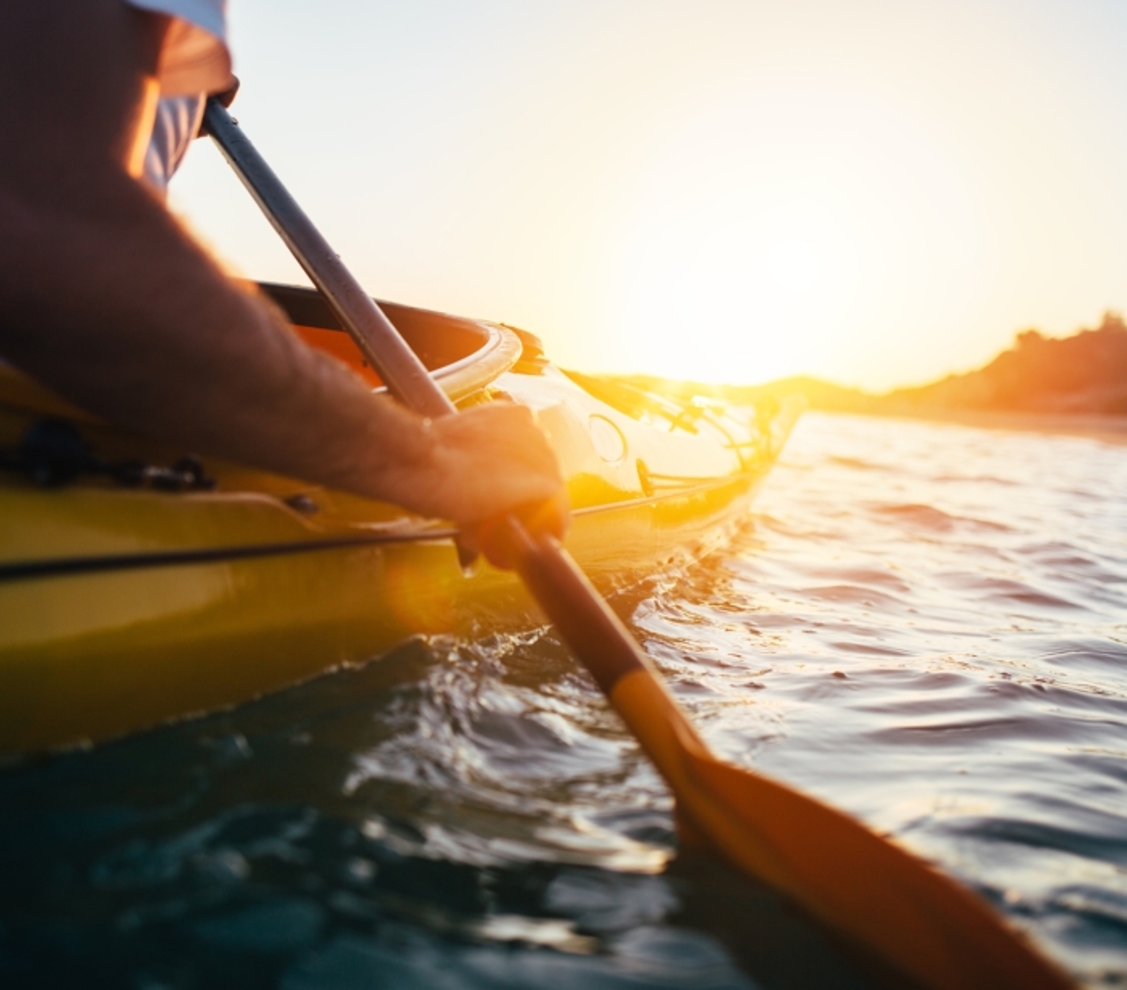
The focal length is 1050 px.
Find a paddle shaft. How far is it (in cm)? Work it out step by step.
Pixel: (432, 403)
Opposite edges: (210, 99), (664, 770)
Size in pixels = √((664 - 210)² + (770 - 99)²) = 810 px
Actual size ≈ 50.0 cm
Depth = focal length × actual size / size in pixels = 1050 × 50.0 / 810 = 64.8 cm
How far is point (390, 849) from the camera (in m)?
0.487
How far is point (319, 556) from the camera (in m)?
0.601
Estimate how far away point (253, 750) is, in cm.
54.4
